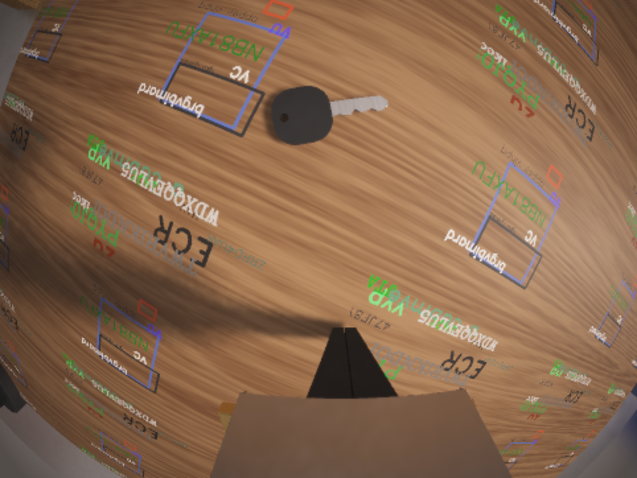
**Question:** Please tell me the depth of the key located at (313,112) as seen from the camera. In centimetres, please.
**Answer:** about 11.5cm

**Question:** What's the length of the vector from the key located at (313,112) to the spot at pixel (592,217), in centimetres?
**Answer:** about 19.5cm

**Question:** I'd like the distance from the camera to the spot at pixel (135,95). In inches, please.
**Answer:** about 4.5in

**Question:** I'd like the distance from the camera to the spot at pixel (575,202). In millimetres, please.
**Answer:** about 125mm

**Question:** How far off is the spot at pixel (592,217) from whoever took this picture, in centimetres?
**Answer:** about 12.6cm

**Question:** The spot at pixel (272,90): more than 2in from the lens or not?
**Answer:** yes

